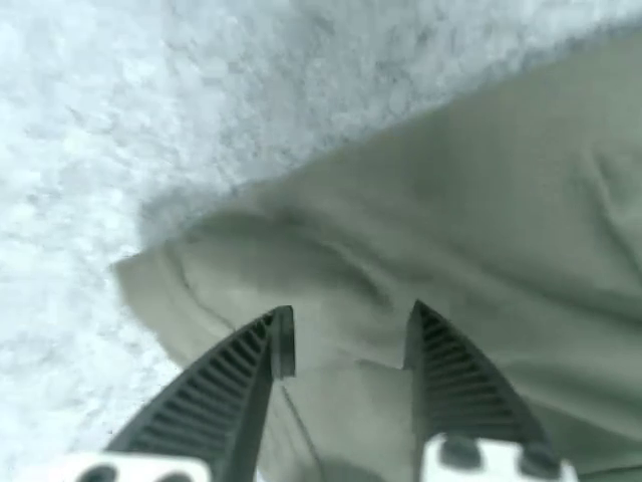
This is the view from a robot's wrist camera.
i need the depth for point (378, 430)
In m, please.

That's 0.175m.

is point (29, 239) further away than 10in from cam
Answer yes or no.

no

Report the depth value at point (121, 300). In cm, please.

17.1cm or so.

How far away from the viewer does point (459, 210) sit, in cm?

Point (459, 210) sits about 15.3cm away.

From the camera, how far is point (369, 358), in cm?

It's 16.7cm away.

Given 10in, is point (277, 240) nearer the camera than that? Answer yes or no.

yes

